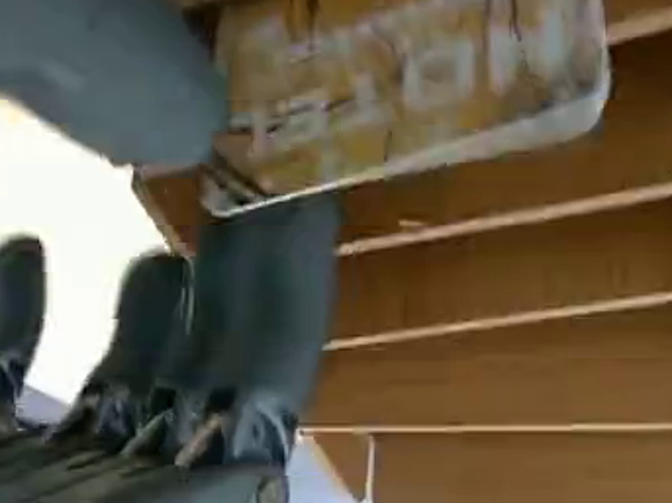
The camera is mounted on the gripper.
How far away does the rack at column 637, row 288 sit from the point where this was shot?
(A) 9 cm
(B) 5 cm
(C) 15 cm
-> C
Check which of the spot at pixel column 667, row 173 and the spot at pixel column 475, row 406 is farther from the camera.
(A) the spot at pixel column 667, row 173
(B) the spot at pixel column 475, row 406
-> B
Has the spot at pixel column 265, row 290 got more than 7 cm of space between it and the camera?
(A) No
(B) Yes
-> B
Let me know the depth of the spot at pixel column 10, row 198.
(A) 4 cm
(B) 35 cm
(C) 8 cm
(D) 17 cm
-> B
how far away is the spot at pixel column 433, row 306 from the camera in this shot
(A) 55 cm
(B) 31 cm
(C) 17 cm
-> C
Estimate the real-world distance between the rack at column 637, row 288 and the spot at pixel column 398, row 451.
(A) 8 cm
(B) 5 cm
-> A
